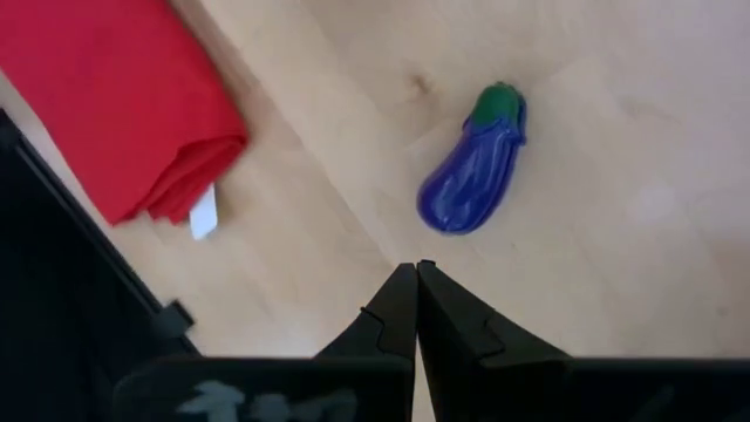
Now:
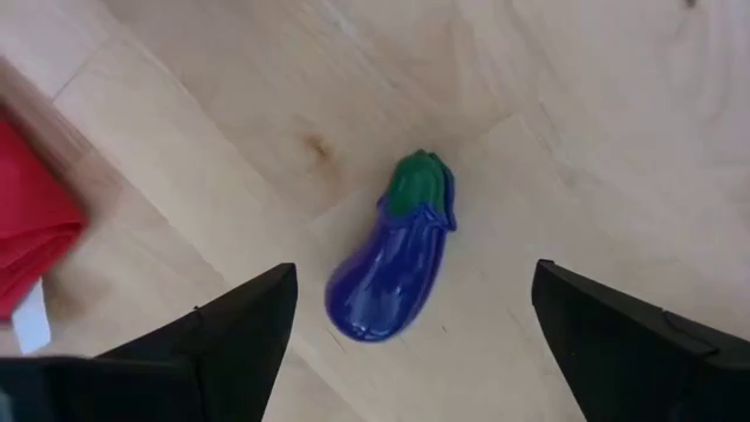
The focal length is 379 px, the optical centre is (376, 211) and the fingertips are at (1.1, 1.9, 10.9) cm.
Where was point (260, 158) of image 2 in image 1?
[376, 93]
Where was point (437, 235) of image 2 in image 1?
[510, 145]
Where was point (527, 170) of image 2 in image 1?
[592, 102]
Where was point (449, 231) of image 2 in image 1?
[520, 145]
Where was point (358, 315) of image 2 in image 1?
[441, 209]
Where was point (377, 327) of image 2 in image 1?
[456, 220]
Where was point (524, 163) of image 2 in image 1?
[589, 97]
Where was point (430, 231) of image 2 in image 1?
[504, 141]
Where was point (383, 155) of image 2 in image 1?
[471, 90]
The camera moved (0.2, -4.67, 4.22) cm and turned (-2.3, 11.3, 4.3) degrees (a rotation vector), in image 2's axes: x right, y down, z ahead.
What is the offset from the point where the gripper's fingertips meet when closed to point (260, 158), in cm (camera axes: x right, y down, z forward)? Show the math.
Match in image 1: (376, 93)
Lens distortion: small
Corrected for the turn = (376, 93) rotated by (2.3, -11.3, -4.3) degrees = (290, 76)
Shift in y = 76 - 158 = -82 px
Pixels from centre = 76 - 211 = -135 px
Depth = (focal length * move down - pixels from centre * move ahead) / shift = (379 * (-4.67) - (-135) * 4.22) / (-82) = (-1769.93 - (-569.7)) / (-82) = -1200.23 / (-82) = 14.6 cm
Right of the camera = (x - centre x) * depth / focal length = (260 - 376) * 14.6 / 379 = -4.5 cm
Down from the camera = (y - centre y) * depth / focal length = (158 - 211) * 14.6 / 379 = -2.0 cm
From the fingertips = (right, down, depth) - fingertips = (-4.5, -2.0, 14.6) - (1.1, 1.9, 10.9) = (-5.6, -3.9, 3.7) cm
If I closed now, would that point be between the fingertips? no
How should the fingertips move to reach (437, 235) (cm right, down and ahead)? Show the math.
Match in image 1: (510, 145)
Lens distortion: small
Corrected for the turn = (510, 145) rotated by (2.3, -11.3, -4.3) degrees = (426, 126)
Shift in y = 126 - 235 = -109 px
Pixels from centre = 126 - 211 = -85 px
Depth = (focal length * move down - pixels from centre * move ahead) / shift = (379 * (-4.67) - (-85) * 4.22) / (-109) = (-1769.93 - (-358.7)) / (-109) = -1411.23 / (-109) = 12.9 cm
Right of the camera = (x - centre x) * depth / focal length = (437 - 376) * 12.9 / 379 = 2.1 cm
Down from the camera = (y - centre y) * depth / focal length = (235 - 211) * 12.9 / 379 = 0.8 cm
From the fingertips = (right, down, depth) - fingertips = (2.1, 0.8, 12.9) - (1.1, 1.9, 10.9) = (1.0, -1.1, 2.0) cm
If I closed now, would that point be between the fingertips? no
